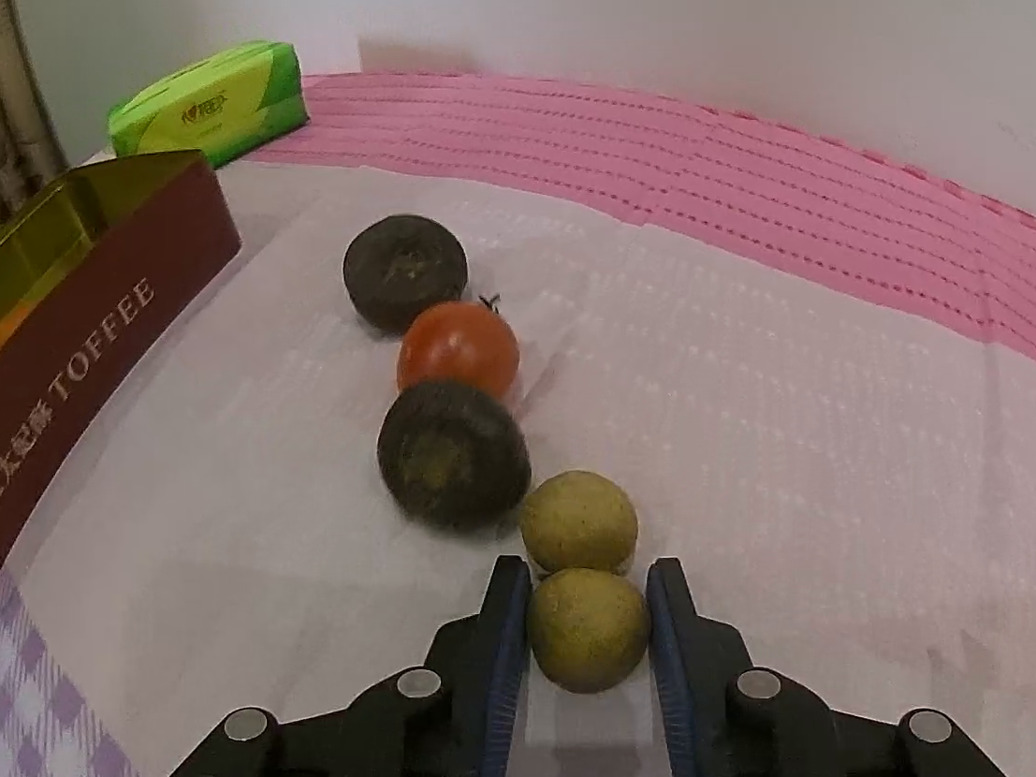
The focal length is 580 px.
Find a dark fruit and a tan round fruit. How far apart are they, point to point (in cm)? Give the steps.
Dark fruit: at (454, 460), depth ≈ 12.5 cm
Tan round fruit: at (590, 620), depth ≈ 10.5 cm
Offset across the image ≈ 4.1 cm
Depth offset = 12.5 − 10.5 = 2.0 cm
Straight-line distance = √(offset across the image² + depth offset²) = √(4.1² + 2.0²) = 4.6 cm
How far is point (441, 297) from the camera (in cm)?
17.6
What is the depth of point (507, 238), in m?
0.217
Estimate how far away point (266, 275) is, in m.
0.209
